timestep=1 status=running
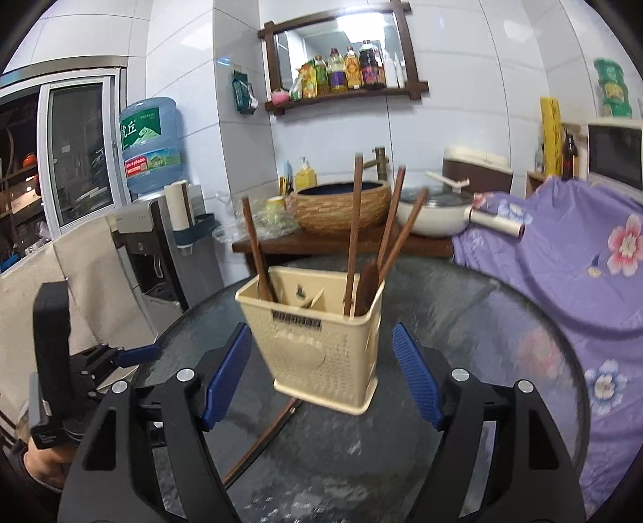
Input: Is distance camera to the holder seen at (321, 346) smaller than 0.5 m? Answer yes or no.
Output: Yes.
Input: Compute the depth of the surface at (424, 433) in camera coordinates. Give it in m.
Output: 0.212 m.
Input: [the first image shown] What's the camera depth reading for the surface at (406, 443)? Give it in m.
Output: 0.207 m.
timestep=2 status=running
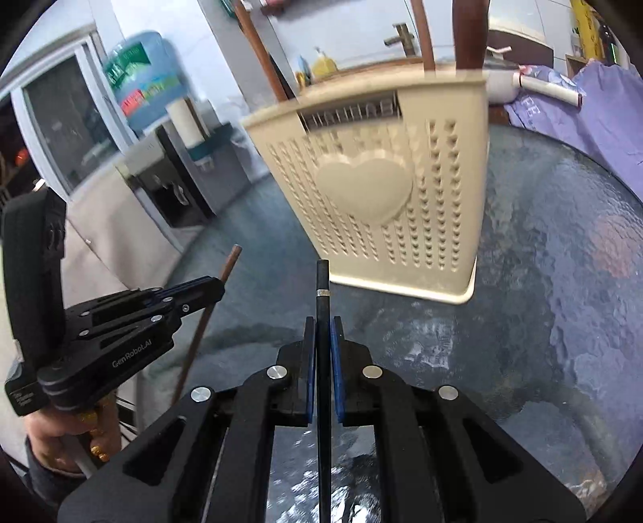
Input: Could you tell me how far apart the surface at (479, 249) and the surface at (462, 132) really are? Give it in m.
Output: 0.143 m.
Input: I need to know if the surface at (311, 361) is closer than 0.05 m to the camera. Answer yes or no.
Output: No.
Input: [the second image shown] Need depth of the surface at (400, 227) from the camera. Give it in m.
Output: 0.143 m.
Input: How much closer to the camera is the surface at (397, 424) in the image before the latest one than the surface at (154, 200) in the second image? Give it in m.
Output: 0.614 m.
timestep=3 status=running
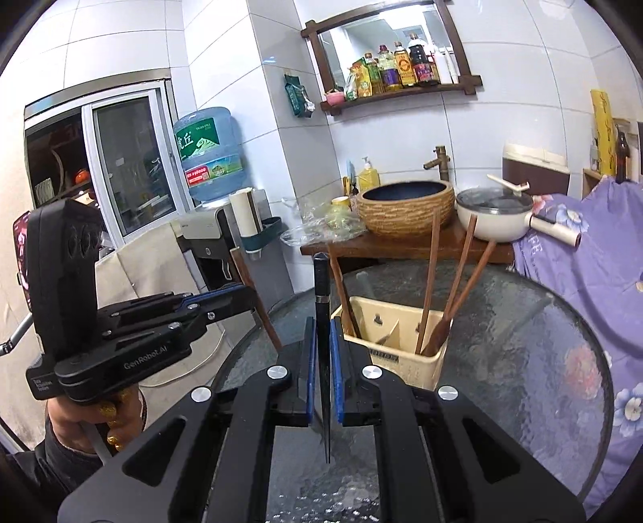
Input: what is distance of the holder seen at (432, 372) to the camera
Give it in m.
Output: 0.216 m.
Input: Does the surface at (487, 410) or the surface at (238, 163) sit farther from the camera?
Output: The surface at (238, 163).
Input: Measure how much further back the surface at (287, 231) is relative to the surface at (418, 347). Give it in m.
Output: 0.769 m.
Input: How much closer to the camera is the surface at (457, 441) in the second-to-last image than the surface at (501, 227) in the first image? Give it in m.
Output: 0.511 m.
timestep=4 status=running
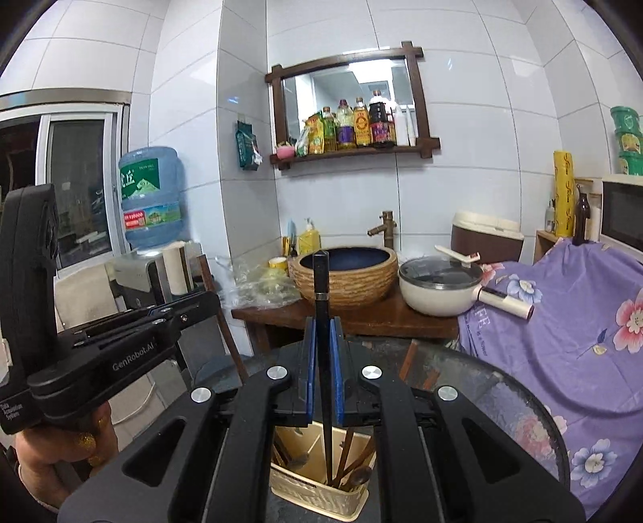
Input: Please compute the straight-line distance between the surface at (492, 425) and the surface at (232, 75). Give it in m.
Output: 1.199 m.
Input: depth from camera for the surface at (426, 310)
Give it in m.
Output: 0.681 m.
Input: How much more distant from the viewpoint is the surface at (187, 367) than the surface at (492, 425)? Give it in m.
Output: 0.787 m.
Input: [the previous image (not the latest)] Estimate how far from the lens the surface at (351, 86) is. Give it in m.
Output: 0.908 m.
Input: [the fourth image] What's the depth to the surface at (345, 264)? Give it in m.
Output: 1.034 m.
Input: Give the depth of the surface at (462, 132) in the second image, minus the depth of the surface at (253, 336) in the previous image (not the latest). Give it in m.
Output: -0.471 m.
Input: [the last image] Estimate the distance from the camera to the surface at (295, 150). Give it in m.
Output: 1.031 m.
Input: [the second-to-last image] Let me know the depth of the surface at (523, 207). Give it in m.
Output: 0.538 m.
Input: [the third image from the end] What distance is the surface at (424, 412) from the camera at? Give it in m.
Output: 0.061 m.
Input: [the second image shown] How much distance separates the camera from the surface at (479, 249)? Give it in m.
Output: 0.190 m.
